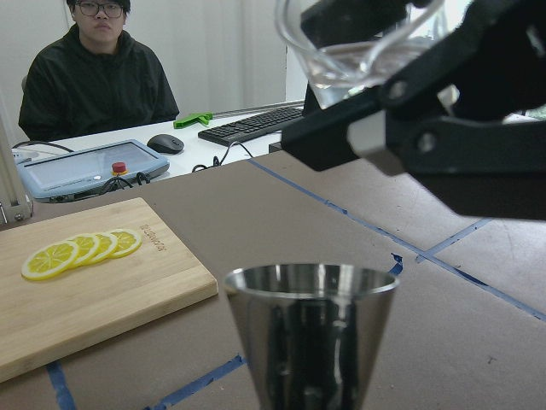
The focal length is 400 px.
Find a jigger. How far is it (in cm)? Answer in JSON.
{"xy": [310, 320], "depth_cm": 9.9}
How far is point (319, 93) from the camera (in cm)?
13.7
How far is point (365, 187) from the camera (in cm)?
65.9
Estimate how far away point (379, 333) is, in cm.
10.9
